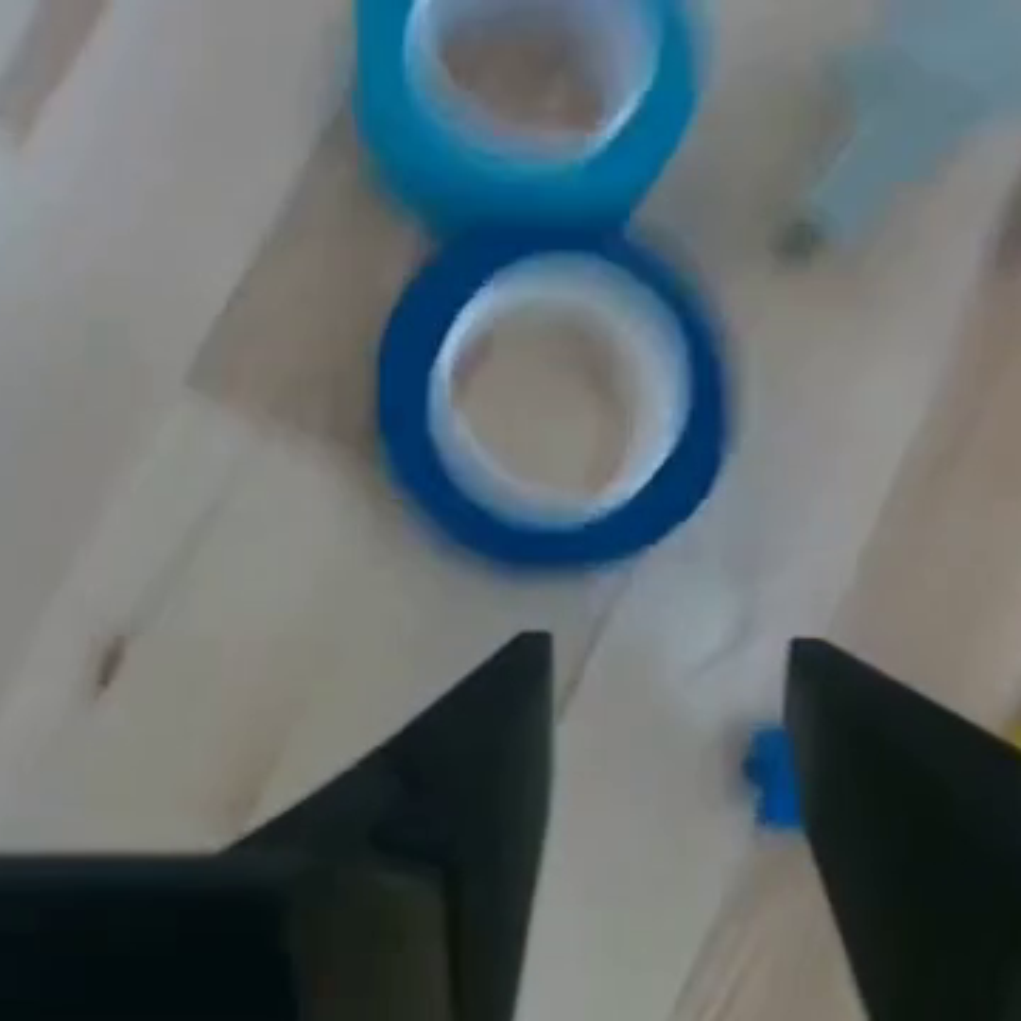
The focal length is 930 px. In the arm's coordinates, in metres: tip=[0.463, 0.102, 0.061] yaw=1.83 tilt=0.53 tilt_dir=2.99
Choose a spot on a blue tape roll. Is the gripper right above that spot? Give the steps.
Blue tape roll: pixel (500, 528)
Where the gripper would land: (556, 653)
Offset right in the image ≈ -0.015 m
Offset up in the image ≈ 0.022 m
Image right, in the arm's axes = (cos(yaw), sin(yaw)) = (cos(1.83), sin(1.83)) = (-0.256, 0.967)
Image up, in the arm's axes = (-sin(yaw), cos(yaw)) = (-0.967, -0.256)
Move = offset right × image right + offset up × image up = -0.015 × (-0.256, 0.967) + 0.022 × (-0.967, -0.256) = (-0.017, -0.020) m
Goal = tip + move = (0.463, 0.102) + (-0.017, -0.020) = (0.446, 0.082) m
Distance to move = √((-0.017)² + (-0.020)²) = 0.026 m
Lined up (within 0.02 m)? 0.026 ≥ 0.02, so no
